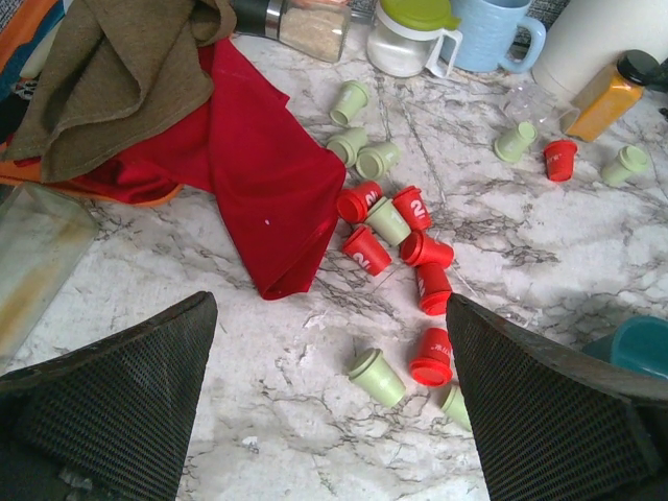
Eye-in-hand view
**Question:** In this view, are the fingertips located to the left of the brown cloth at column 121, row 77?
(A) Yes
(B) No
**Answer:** (B)

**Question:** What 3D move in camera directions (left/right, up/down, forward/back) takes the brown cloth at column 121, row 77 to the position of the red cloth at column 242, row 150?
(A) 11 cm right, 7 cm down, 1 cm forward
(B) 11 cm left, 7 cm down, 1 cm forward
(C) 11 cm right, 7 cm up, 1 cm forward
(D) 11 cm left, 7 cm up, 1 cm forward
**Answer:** (A)

